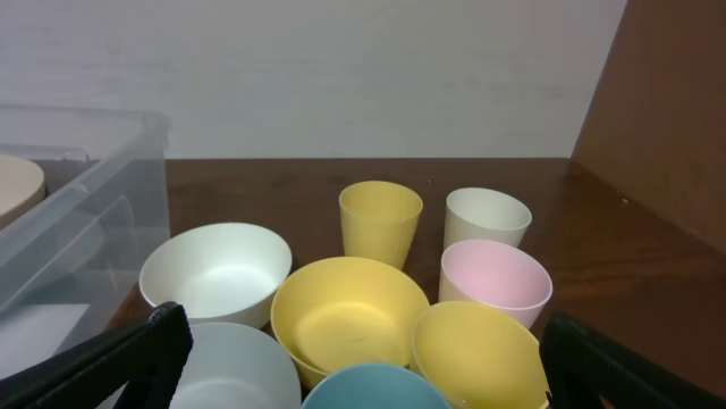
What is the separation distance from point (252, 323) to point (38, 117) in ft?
0.918

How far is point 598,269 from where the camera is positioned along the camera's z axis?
0.412 meters

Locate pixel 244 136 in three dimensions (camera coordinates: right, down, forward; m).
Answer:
(-0.185, -0.106, 0.589)

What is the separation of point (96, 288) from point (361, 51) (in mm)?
452

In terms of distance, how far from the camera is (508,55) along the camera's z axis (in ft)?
1.956

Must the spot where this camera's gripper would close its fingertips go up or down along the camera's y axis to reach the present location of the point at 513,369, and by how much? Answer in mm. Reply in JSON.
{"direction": "down", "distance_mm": 66}

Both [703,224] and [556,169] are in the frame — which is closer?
[703,224]

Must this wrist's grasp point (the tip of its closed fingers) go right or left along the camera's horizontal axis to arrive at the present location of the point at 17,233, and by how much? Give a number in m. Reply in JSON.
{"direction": "left", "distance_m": 0.179}

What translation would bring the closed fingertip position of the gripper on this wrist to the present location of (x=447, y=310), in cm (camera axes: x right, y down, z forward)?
(5.6, 3.3, 13.8)

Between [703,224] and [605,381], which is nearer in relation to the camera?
[605,381]

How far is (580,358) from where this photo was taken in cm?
7.7

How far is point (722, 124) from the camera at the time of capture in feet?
1.504

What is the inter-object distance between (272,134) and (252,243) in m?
0.286

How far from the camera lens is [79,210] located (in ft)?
0.790

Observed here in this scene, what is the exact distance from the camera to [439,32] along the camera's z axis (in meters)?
0.562

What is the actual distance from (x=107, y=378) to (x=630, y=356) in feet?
0.324

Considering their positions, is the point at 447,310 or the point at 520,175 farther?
the point at 520,175

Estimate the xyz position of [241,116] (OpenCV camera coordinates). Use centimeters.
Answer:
(-18.5, -13.5, 57.3)

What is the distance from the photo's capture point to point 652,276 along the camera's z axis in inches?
16.07

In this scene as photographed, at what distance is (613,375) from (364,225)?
0.837ft

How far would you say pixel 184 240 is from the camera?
32.8 centimetres

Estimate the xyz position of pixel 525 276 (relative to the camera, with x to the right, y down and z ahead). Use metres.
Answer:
(0.128, 0.057, 0.283)

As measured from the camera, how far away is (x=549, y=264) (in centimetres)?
41.6

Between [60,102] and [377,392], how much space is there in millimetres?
597

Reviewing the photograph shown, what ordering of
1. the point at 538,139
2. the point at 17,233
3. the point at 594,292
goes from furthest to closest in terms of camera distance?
1. the point at 538,139
2. the point at 594,292
3. the point at 17,233

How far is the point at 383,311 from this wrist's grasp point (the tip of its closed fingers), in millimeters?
242

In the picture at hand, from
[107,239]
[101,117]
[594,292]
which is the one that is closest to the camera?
[107,239]
